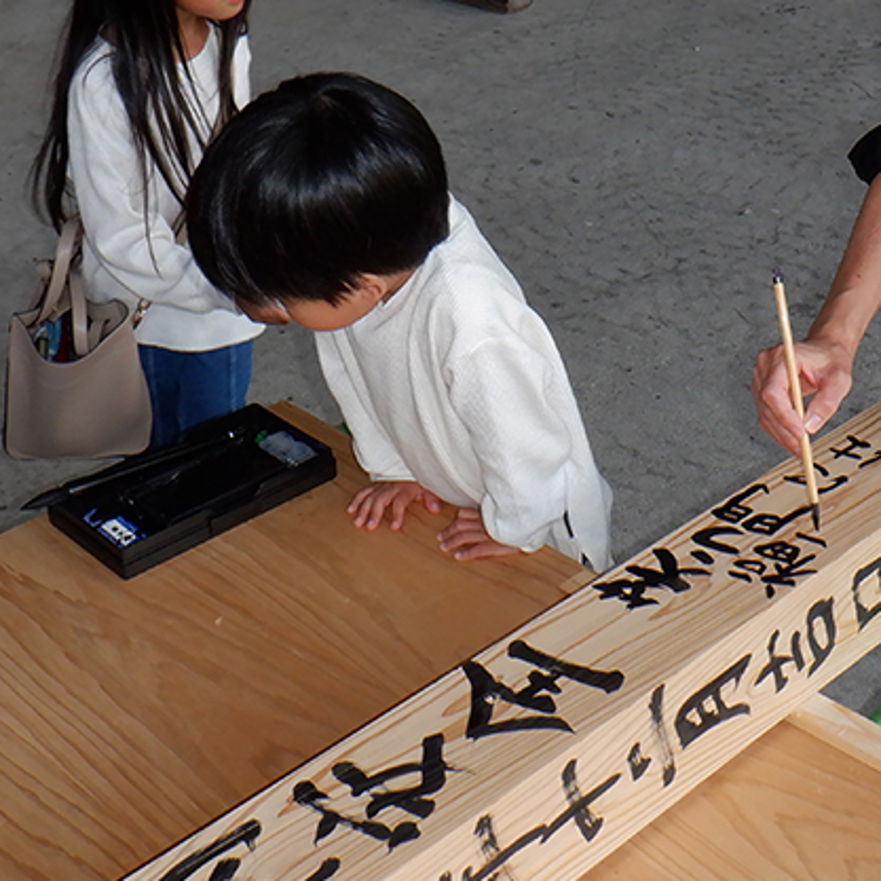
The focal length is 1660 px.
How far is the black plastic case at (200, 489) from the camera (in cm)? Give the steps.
Endpoints: (75, 541), (315, 439)
Physical span ≈ 25.1 cm
Span in the image = √((315 − 75)² + (541 − 439)²) = 261 px
Depth = focal length × physical span ÷ span in the image = 1660 × 25.1 ÷ 261 = 159.6 cm
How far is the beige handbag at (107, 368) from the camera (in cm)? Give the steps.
Endpoints: (77, 220), (77, 458)
Physical span ≈ 30.8 cm
Span in the image = 458 − 220 = 238 px
Depth = focal length × physical span ÷ span in the image = 1660 × 30.8 ÷ 238 = 214.8 cm
